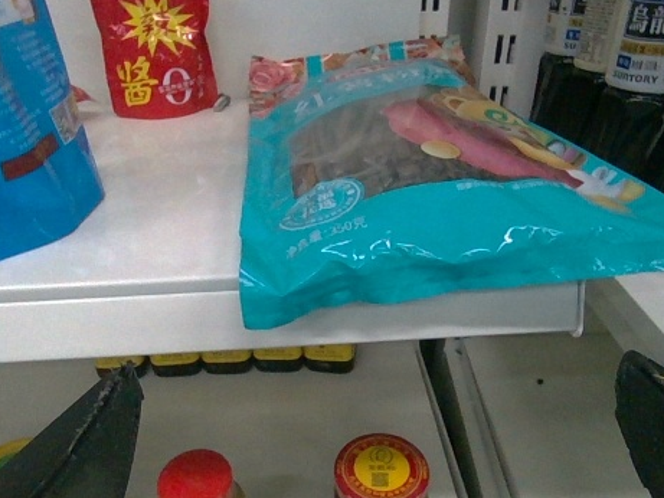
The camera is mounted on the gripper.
The teal bag at (x=452, y=189) — depth? -> The teal bag at (x=452, y=189) sits about 26.5 centimeters away.
How far is pixel (x=195, y=120) from where the picture was taken? -> The camera is 51.1 centimeters from pixel (x=195, y=120).
How much distance separates the camera from pixel (x=287, y=311)? -> Somewhere near 24.5 centimeters.
